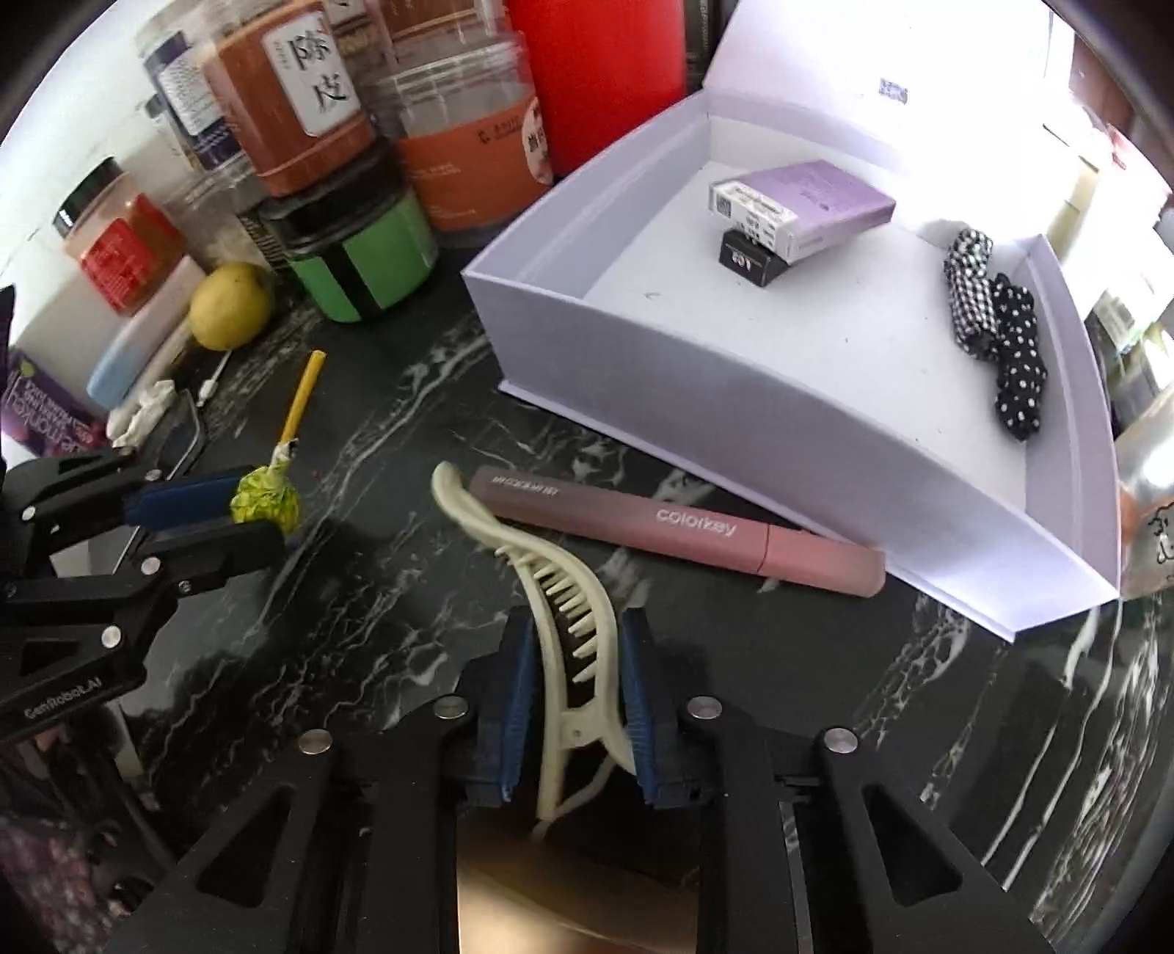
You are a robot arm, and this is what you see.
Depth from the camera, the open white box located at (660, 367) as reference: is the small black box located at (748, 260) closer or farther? Farther
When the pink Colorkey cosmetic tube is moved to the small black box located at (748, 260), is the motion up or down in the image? Up
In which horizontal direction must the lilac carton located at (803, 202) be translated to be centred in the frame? Left
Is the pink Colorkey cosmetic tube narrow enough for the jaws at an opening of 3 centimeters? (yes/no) Yes
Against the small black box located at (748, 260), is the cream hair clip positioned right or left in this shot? Left
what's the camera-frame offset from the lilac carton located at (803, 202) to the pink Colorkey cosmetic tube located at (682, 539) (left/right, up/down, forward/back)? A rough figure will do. 7 centimeters left, 14 centimeters down and 2 centimeters back
